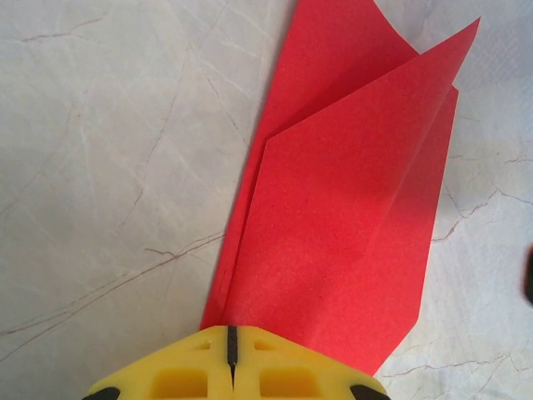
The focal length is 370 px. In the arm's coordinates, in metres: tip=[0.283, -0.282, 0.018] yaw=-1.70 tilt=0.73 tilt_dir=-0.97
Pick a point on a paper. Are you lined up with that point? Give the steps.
Paper: pixel (323, 259)
Going straight down, the gripper lands at: (225, 342)
Offset right in the picture ≈ 0.033 m
Offset up in the picture ≈ 0.019 m
Picture right, in the arm's axes = (cos(yaw), sin(yaw)) = (cos(-1.70), sin(-1.70)) = (-0.129, -0.992)
Picture up, in the arm's axes = (-sin(yaw), cos(yaw)) = (0.992, -0.129)
Move = offset right × picture right + offset up × picture up = 0.033 × (-0.129, -0.992) + 0.019 × (0.992, -0.129) = (0.015, -0.035) m
Goal = tip + move = (0.283, -0.282) + (0.015, -0.035) = (0.298, -0.317) m
Length of the move = √(0.015² + (-0.035)²) = 0.038 m
Lined up (within 0.02 m)? 0.038 ≥ 0.02, so no
